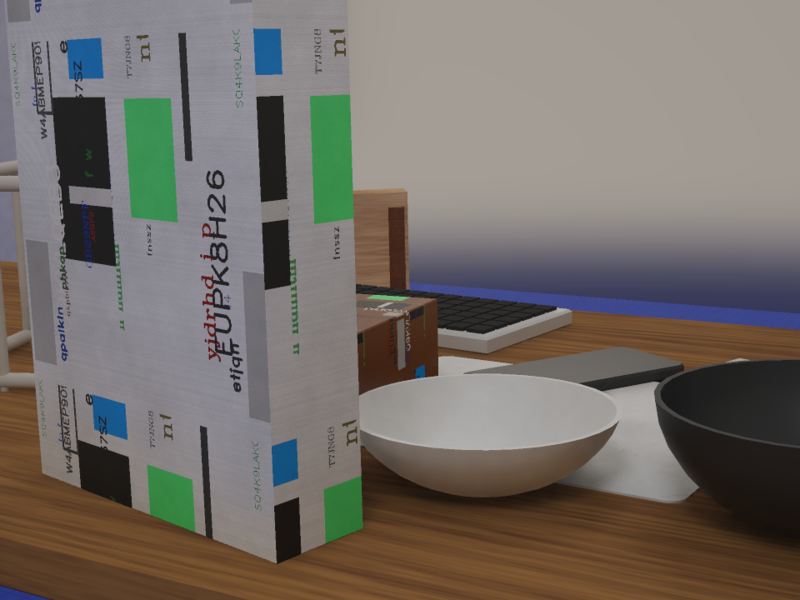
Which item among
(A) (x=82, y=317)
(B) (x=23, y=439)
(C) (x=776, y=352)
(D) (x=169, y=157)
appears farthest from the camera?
(C) (x=776, y=352)

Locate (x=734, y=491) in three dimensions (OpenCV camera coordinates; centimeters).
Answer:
(14.6, 8.3, 52.6)

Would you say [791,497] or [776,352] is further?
[776,352]

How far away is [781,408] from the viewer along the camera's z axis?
0.638 meters

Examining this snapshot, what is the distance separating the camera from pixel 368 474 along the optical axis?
2.131 feet

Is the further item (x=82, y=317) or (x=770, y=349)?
(x=770, y=349)

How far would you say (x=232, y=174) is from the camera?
0.512 m

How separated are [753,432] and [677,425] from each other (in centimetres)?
10.9

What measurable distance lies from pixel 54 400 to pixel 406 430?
0.190 m

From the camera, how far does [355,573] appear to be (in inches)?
20.53

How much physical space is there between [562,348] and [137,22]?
48.6 cm

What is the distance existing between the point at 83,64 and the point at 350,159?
142 millimetres

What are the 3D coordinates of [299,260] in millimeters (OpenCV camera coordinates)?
(-43, -17, 522)

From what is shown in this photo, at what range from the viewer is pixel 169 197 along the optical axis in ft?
1.787

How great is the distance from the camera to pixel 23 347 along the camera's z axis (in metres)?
0.978

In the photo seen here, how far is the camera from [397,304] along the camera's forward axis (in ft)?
2.551

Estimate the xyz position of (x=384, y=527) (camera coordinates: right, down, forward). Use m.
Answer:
(-0.007, 0.108, 0.574)

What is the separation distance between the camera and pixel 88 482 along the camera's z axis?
24.78 inches

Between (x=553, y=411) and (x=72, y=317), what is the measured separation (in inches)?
10.46

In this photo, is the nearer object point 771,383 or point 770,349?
point 771,383

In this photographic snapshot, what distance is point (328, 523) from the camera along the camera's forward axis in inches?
21.80

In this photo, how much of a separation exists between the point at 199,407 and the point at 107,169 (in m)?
0.123

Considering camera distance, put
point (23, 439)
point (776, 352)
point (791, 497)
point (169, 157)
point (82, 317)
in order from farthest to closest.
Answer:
point (776, 352) → point (23, 439) → point (82, 317) → point (169, 157) → point (791, 497)
